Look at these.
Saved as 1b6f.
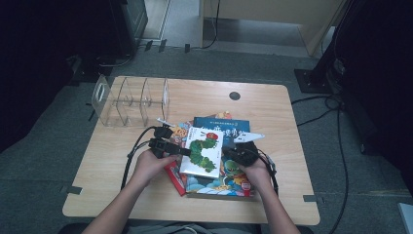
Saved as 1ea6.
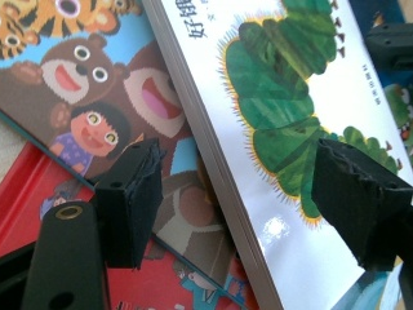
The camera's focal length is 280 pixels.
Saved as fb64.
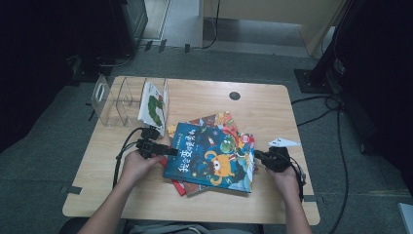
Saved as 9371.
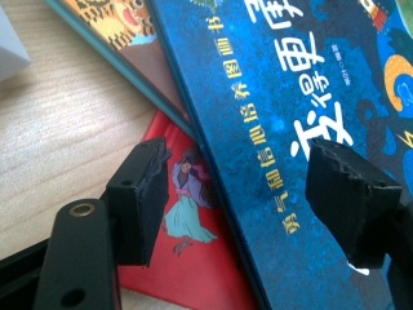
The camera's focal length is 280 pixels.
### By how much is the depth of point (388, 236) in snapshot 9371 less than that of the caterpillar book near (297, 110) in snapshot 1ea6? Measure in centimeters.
6.7

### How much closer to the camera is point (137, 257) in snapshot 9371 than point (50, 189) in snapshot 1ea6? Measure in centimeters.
3.2

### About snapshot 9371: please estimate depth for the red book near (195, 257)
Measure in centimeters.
10.8

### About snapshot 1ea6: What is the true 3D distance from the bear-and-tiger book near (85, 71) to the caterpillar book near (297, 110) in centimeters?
9.4

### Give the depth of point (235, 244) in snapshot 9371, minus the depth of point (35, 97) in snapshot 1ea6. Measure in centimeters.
2.0

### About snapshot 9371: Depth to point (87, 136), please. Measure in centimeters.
11.0

